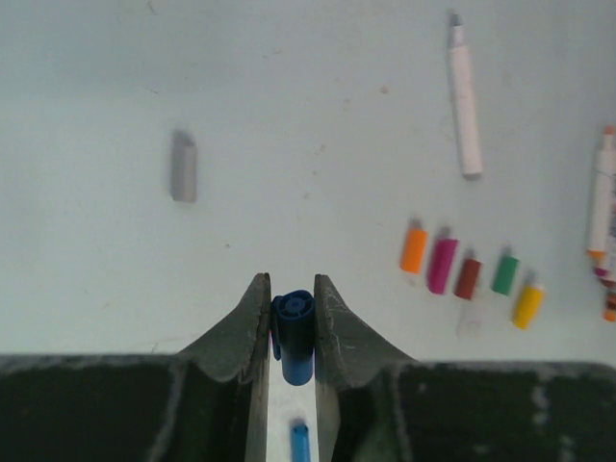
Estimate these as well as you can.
Point (x=77, y=27) is less than 30 cm from camera, true?
Yes
What's nearer the camera in this picture, point (x=385, y=264) or point (x=38, y=219)?
Point (x=38, y=219)
More than 42 cm between the camera and point (x=59, y=144)?
No
Determine the distance from point (x=77, y=27) to point (x=375, y=127). Roughly is fine.
Approx. 18 cm
Estimate the real-world distance between point (x=339, y=286) and point (x=76, y=103). Roughly is fine.
Approx. 19 cm
Distance from point (x=38, y=219) to point (x=385, y=264)? Roughly is fine.
Approx. 21 cm
I need to know: is point (x=339, y=286) over 18 cm from the camera?
Yes
Say the depth of point (x=76, y=103). Roughly is fine.
Approx. 20 cm
